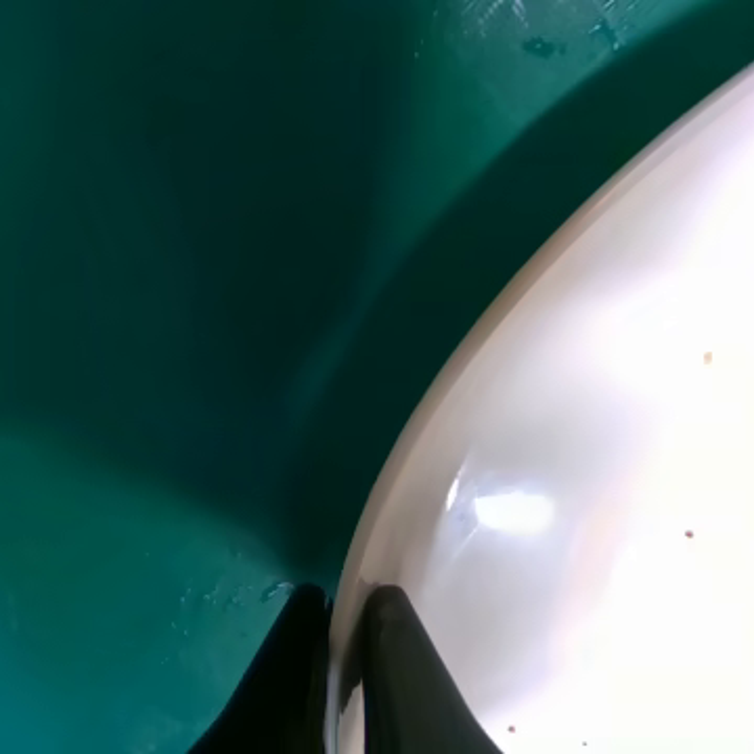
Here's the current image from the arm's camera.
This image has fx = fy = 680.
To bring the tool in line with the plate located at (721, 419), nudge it right.
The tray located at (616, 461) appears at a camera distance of 0.096 meters.
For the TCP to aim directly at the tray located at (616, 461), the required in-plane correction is 0.039 meters to the right and 0.019 meters up.
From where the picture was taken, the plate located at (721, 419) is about 0.095 meters away.
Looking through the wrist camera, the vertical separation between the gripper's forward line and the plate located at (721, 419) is 0.025 meters up.
